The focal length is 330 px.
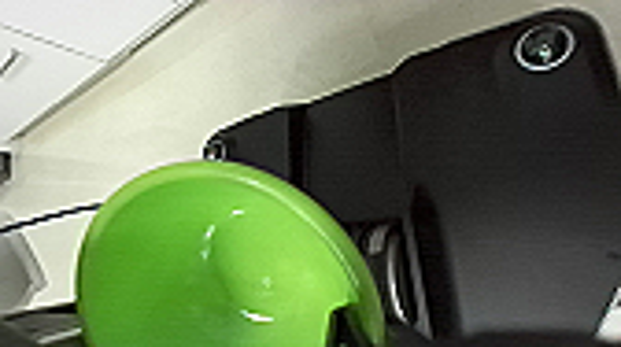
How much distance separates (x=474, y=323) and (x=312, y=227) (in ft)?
1.058

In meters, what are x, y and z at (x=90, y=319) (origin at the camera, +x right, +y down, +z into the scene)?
(-0.096, 0.064, 0.145)

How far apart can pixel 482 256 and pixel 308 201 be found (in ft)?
1.044

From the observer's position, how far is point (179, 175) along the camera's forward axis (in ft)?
0.459

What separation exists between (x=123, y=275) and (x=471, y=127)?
15.51 inches

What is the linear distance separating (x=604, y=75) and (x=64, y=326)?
49.2 cm

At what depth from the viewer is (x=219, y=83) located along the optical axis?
0.984m

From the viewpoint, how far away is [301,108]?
62.4cm

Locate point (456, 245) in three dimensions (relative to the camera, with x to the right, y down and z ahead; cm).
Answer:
(16.9, 8.3, 38.5)

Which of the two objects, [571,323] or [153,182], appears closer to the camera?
[153,182]

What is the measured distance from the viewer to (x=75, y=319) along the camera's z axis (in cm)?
15.5

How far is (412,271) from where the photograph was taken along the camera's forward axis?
0.367 m

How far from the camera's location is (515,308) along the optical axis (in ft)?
1.160

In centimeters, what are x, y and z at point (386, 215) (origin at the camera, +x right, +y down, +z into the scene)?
(10.4, 5.8, 45.5)

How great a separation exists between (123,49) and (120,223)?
1.214 m

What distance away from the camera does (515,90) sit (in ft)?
1.281

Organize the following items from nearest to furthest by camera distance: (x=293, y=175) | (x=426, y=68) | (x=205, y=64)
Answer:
(x=426, y=68) < (x=293, y=175) < (x=205, y=64)

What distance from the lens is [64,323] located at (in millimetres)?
160

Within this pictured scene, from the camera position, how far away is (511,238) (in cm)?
36.8

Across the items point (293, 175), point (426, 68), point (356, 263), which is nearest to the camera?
point (356, 263)

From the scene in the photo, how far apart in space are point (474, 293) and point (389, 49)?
1.423 ft

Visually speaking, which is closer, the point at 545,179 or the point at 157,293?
the point at 157,293
